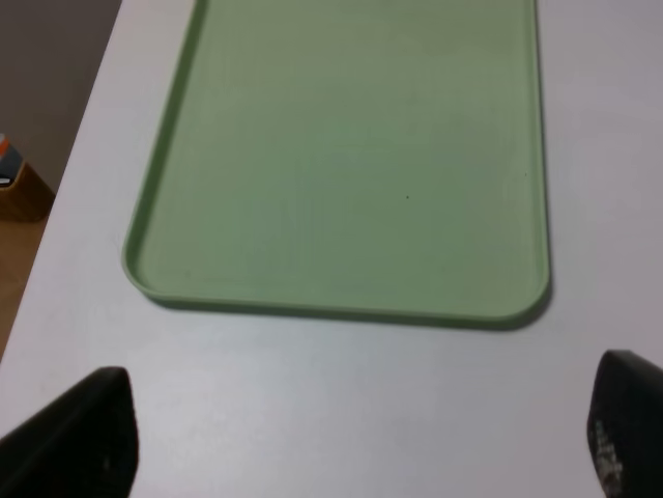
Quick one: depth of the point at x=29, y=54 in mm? 919 millimetres
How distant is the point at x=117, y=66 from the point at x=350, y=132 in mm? 202 millimetres
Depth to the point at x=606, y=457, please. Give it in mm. 104 millimetres
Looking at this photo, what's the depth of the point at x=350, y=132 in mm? 452 millimetres
